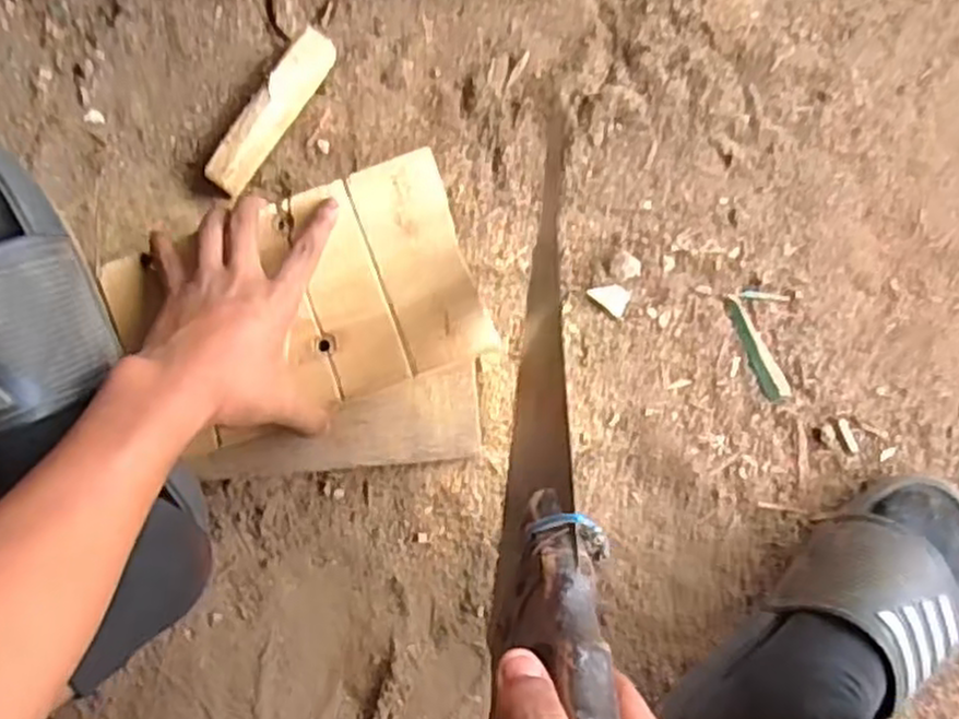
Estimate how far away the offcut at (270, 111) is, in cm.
60.0
